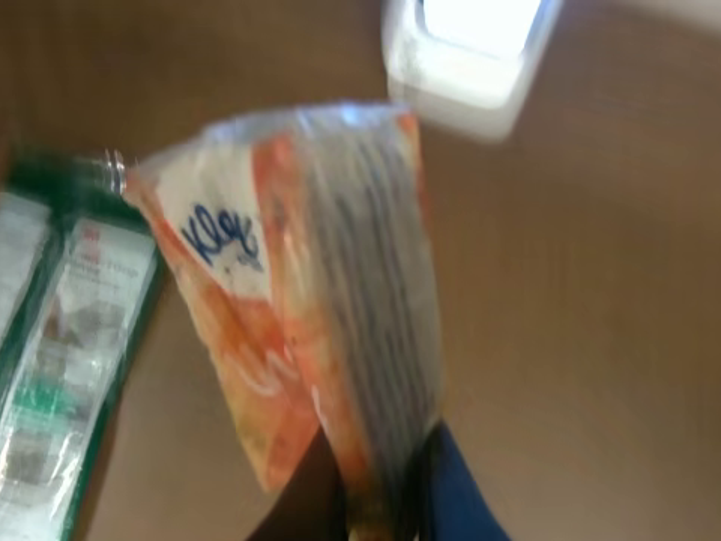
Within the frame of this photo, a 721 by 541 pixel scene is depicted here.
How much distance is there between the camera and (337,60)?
36.2 cm

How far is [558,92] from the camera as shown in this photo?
341 mm

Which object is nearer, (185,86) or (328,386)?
(328,386)

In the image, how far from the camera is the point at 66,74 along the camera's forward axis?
385 millimetres

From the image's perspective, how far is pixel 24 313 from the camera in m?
0.346

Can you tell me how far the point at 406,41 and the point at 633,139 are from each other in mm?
172

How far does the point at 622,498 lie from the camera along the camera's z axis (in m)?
0.309

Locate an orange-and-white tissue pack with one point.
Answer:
(299, 271)

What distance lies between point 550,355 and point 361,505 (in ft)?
0.953

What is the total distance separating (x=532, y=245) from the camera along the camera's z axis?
332 millimetres

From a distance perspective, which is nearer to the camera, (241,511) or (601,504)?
(601,504)

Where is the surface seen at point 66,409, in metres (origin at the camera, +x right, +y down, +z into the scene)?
(-0.200, 0.095, 0.336)

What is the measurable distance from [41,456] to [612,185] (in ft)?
1.416

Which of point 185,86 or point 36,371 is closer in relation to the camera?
point 36,371

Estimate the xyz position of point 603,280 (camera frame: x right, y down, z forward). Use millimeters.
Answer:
(165, 7, 325)

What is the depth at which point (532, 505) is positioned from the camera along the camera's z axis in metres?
0.314

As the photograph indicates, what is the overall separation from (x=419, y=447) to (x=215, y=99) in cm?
35.2

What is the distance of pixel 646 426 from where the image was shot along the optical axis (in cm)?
31.2
